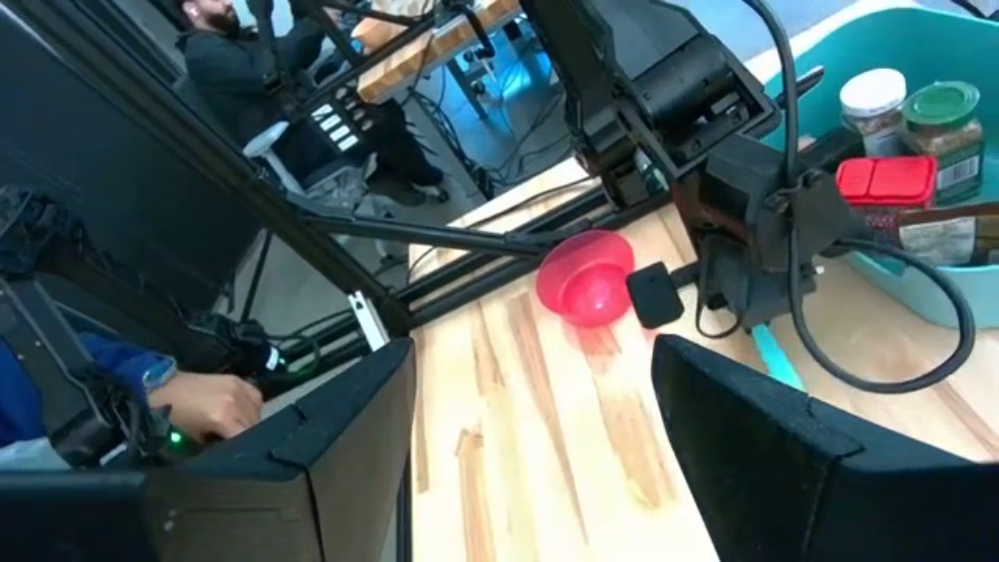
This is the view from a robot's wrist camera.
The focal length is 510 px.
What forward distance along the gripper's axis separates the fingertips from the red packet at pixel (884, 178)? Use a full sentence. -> Only counting the approach direction, the red packet at pixel (884, 178) is forward of the fingertip plane by 31.9 cm.
